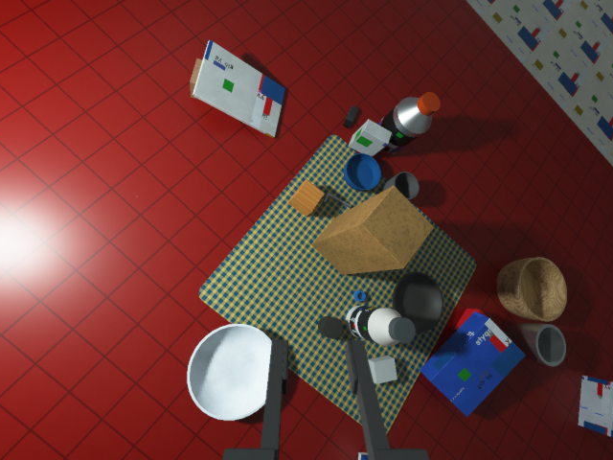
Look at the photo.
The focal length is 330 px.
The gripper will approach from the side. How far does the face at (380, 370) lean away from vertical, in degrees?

89

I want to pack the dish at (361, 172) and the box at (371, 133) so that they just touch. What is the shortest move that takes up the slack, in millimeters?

10

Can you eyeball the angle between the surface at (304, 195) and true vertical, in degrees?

89

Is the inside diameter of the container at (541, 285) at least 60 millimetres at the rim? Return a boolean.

true

